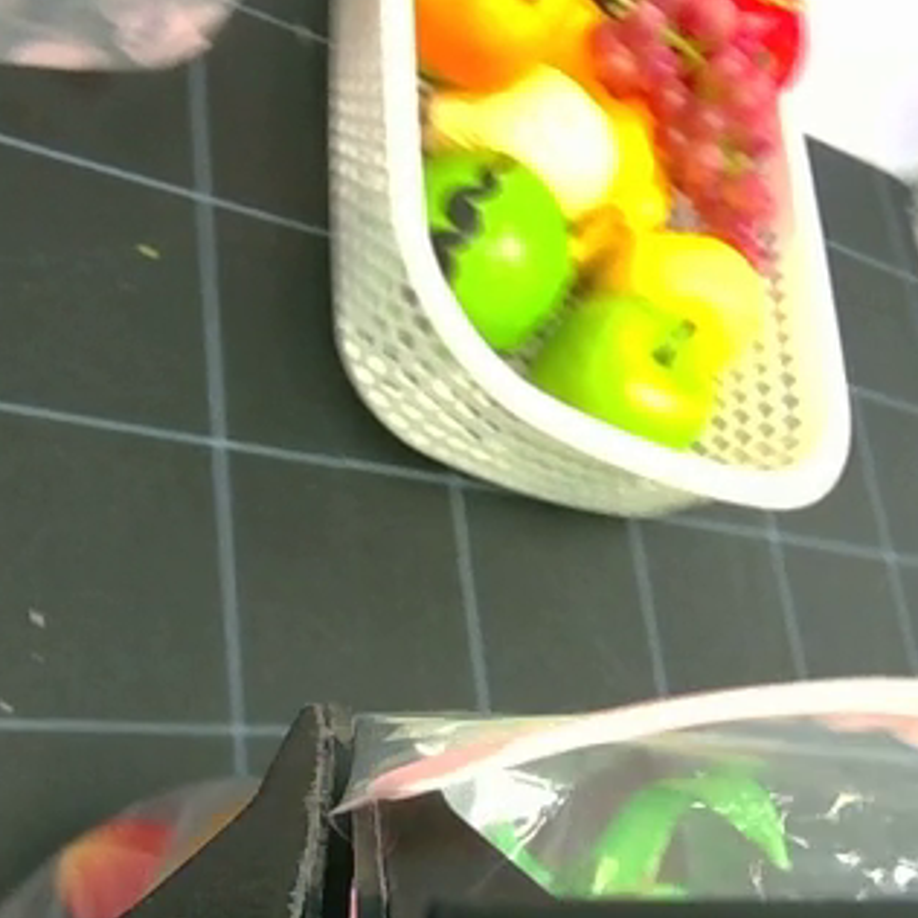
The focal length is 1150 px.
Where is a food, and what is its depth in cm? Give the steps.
Pixel: (495, 213)
Edge pixels: (458, 154), (542, 323)
Size in the image = sqrt((542 - 458)**2 + (323 - 154)**2) = 189 px
Physical size ~ 7.0 cm
Depth = focal length * physical size / size in the image = 1150 * 7.0 / 189 = 42.6 cm
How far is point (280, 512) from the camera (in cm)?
42.7
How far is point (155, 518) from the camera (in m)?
0.398
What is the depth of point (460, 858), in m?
0.097
